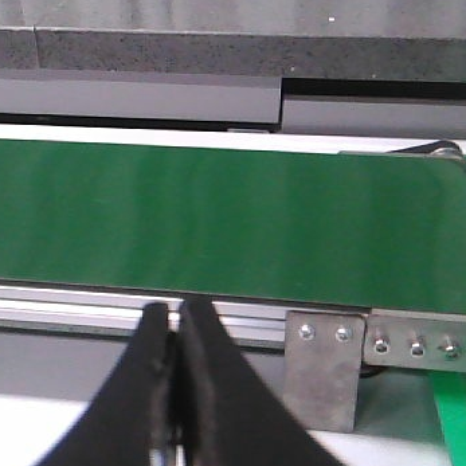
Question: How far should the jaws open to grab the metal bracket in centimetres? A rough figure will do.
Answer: 3 cm

